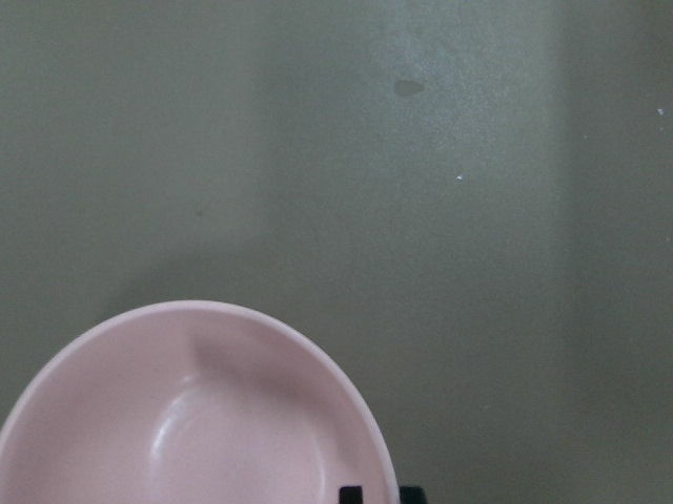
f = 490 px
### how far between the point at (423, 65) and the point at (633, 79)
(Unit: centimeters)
9.2 cm.

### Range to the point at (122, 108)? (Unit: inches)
9.3 in.

